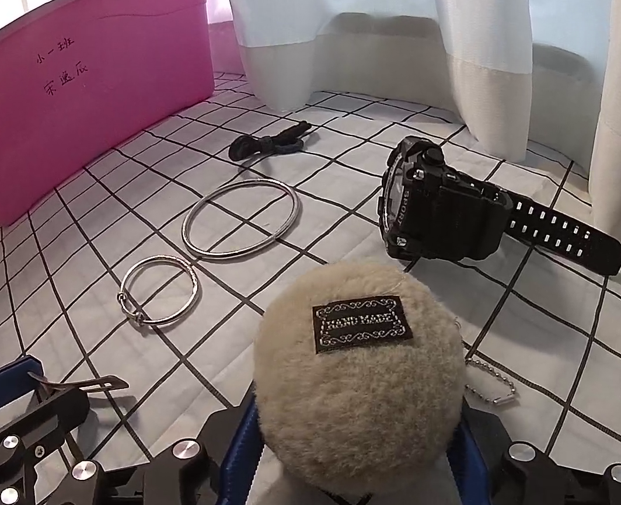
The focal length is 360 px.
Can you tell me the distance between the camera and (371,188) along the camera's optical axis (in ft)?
0.711

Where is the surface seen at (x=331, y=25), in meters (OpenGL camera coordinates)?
(0.014, 0.237, -0.321)

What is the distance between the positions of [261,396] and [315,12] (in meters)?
0.331

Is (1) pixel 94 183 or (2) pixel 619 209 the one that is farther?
(1) pixel 94 183

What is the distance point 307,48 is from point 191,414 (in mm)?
310

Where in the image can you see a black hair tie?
(269, 142)

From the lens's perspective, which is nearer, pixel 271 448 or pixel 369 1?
pixel 271 448

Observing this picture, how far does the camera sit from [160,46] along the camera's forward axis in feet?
1.032

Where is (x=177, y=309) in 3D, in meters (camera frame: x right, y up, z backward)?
(-0.066, -0.026, -0.168)

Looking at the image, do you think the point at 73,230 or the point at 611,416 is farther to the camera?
the point at 73,230

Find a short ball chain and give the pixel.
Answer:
[491, 387]

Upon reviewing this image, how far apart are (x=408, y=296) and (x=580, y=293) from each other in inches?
4.50

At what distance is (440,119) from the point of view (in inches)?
11.33

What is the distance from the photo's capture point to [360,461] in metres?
0.074

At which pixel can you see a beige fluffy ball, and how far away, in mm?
(351, 367), 83 mm

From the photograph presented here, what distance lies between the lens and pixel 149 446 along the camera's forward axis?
0.388ft

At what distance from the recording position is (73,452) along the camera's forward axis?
116 mm

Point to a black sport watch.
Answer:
[433,204]

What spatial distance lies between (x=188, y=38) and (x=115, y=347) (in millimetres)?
336

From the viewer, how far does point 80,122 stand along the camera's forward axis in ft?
0.967

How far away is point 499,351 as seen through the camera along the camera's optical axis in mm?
128
